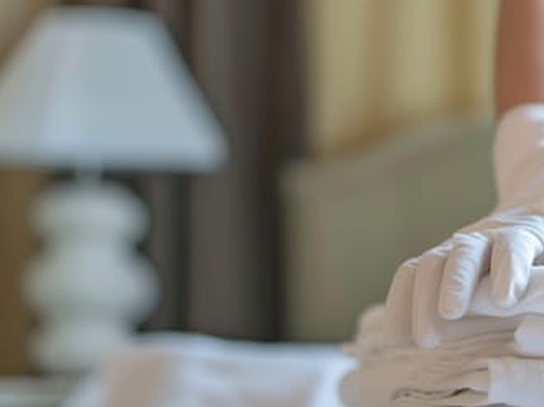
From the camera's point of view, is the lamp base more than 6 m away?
no

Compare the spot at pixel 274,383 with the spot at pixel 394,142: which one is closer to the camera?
The spot at pixel 274,383, by the look of it.

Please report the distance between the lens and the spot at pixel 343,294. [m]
3.36 m from the camera.

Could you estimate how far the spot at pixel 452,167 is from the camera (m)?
3.36 m or so.

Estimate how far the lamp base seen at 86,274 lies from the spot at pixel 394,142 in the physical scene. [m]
Approximately 0.54 m.

